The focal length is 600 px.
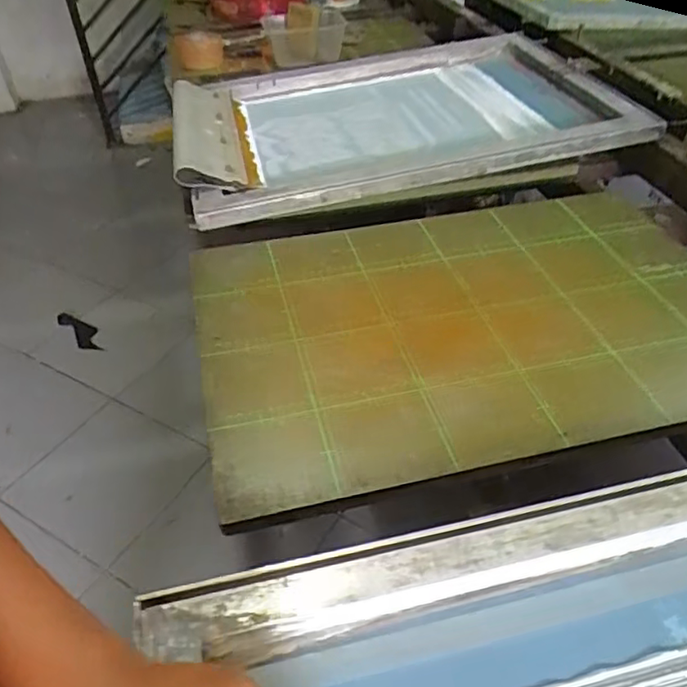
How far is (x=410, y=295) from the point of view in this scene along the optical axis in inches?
26.50

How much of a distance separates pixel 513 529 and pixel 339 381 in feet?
0.758

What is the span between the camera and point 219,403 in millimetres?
565

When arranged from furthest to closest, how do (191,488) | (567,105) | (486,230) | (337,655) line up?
1. (191,488)
2. (567,105)
3. (486,230)
4. (337,655)

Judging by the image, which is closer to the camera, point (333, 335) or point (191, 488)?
point (333, 335)

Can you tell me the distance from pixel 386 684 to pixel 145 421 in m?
1.512

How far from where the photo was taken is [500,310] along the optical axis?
2.168 ft

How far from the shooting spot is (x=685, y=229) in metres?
0.851

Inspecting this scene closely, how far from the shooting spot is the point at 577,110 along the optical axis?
0.907m

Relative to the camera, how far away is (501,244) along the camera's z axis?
2.415 ft

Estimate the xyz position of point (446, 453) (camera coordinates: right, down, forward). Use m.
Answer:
(0.088, 0.093, 0.513)

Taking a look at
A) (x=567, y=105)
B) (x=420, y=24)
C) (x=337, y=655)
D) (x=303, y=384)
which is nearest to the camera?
(x=337, y=655)

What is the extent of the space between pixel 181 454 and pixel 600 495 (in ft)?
4.496

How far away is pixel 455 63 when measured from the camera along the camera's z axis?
1.134 meters

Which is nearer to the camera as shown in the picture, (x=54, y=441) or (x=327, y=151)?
(x=327, y=151)

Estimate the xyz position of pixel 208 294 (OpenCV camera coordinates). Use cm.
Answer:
(-15.3, -5.6, 68.4)

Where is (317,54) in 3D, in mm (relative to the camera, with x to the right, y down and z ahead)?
(-56, -623, 1304)

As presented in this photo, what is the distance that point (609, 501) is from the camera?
17.67 inches

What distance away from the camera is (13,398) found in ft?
5.751

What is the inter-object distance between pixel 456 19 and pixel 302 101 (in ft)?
1.444

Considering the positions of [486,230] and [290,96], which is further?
[290,96]

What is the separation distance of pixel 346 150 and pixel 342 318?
1.357 feet

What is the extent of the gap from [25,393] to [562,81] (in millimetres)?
1620
